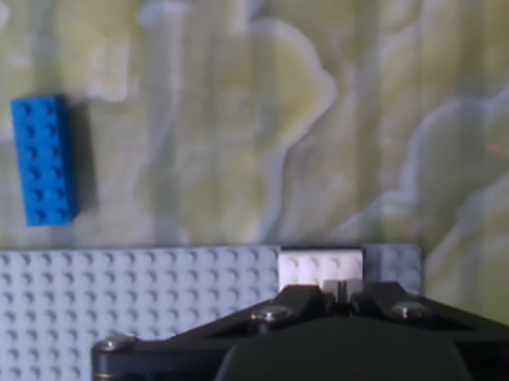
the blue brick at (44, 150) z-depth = 10.0 inches.
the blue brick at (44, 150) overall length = 1.9 inches.
